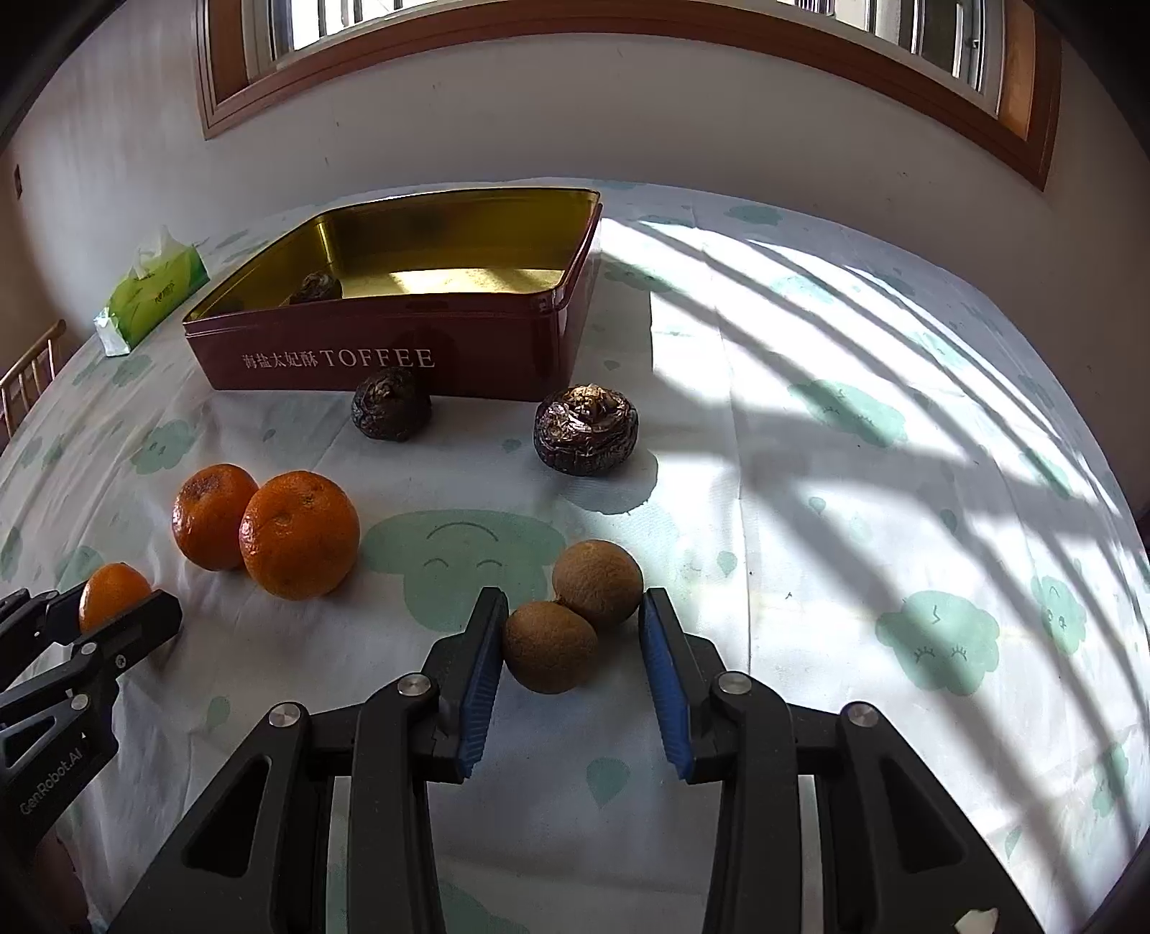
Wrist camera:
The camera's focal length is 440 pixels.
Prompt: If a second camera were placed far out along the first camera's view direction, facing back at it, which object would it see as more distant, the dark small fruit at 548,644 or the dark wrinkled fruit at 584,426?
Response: the dark small fruit

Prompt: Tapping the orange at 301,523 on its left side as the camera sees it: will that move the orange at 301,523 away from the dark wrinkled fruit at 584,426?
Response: no

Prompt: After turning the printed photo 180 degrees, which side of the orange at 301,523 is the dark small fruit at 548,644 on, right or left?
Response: left

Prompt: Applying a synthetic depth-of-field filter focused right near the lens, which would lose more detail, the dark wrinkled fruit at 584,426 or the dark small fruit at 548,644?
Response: the dark wrinkled fruit

